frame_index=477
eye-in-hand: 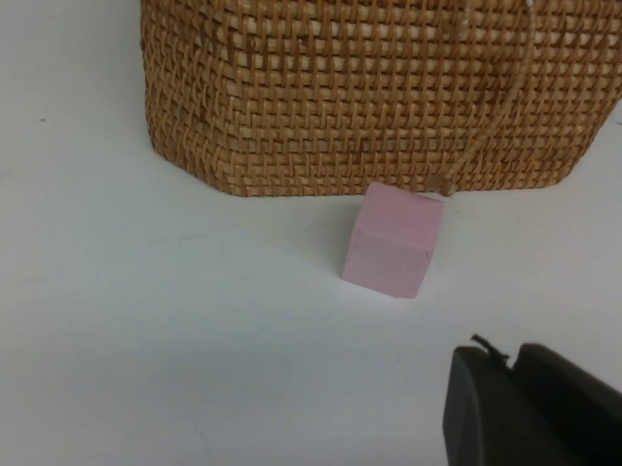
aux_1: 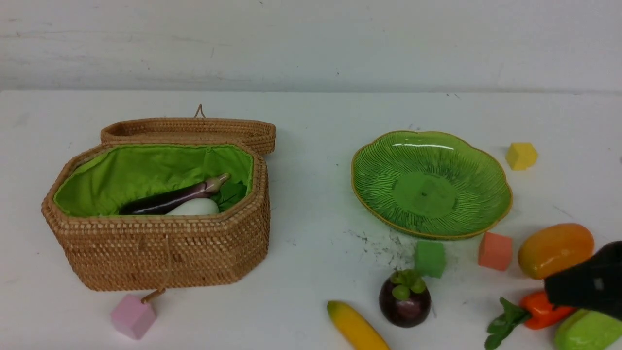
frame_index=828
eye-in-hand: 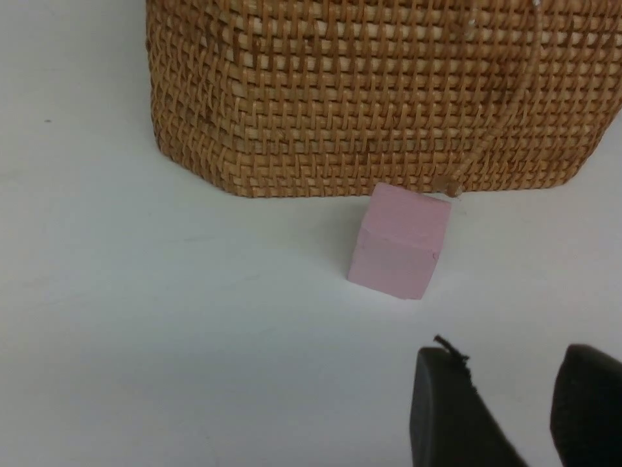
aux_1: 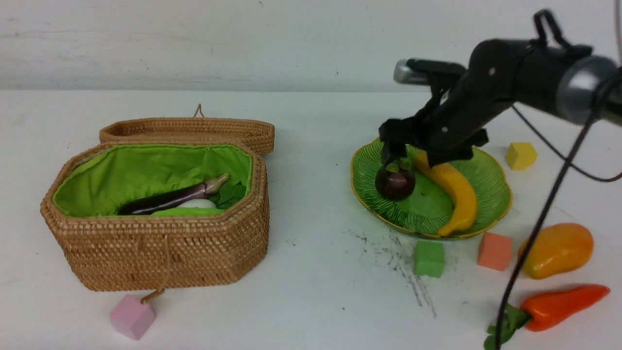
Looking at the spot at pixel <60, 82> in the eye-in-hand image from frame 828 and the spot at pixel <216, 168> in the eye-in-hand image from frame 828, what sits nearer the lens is the spot at pixel <216, 168> in the eye-in-hand image from frame 828.
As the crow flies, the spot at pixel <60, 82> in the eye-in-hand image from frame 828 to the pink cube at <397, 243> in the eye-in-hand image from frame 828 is 23.9cm.
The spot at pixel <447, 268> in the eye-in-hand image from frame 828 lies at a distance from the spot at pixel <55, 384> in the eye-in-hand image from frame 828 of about 18.1cm.
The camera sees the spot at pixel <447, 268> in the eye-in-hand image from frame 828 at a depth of 28.6cm.
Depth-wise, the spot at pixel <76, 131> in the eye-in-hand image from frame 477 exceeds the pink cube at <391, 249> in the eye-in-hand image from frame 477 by 7.2cm.
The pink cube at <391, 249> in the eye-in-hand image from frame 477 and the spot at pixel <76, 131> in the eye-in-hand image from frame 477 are 19.1cm apart.
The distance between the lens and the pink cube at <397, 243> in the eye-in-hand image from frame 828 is 24.6cm.
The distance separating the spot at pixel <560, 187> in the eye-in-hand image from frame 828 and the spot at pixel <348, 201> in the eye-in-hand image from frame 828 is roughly 12.6cm.
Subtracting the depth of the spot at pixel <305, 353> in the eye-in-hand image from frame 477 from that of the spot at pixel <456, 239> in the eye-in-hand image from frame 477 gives 6.2cm.
